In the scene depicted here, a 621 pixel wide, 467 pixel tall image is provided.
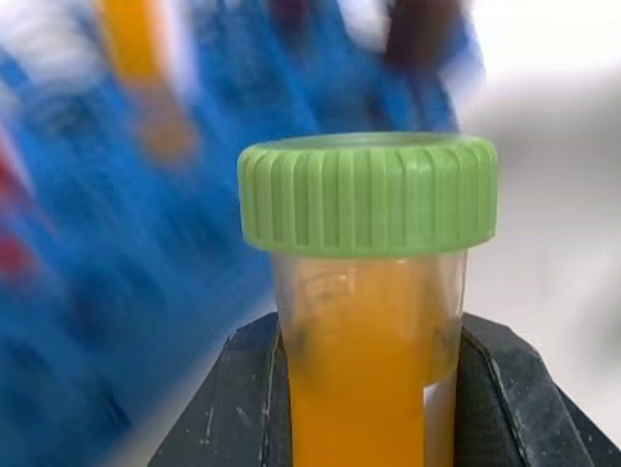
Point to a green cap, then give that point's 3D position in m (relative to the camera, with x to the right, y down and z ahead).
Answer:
(367,198), at (0.006, -0.004, 0.068)

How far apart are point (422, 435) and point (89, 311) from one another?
0.123 metres

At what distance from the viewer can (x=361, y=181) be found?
0.067 m

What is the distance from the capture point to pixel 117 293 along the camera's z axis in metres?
0.176

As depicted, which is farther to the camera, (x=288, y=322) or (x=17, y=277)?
(x=17, y=277)

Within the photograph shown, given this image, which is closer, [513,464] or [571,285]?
[513,464]

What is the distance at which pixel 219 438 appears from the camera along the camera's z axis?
0.065m

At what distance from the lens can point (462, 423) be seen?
7.9cm

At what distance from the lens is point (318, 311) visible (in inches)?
2.98

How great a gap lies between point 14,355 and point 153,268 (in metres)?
0.045

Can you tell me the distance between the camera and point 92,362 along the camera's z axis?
165mm

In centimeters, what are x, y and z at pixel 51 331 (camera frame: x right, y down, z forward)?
(-7.3, 2.8, 16.8)

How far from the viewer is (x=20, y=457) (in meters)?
0.150

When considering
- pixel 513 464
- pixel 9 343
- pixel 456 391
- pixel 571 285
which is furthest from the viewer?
pixel 571 285

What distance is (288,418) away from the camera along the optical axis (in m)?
0.078

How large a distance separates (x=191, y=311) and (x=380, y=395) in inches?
4.31

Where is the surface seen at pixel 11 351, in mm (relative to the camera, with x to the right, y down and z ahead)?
(-83, 33, 165)
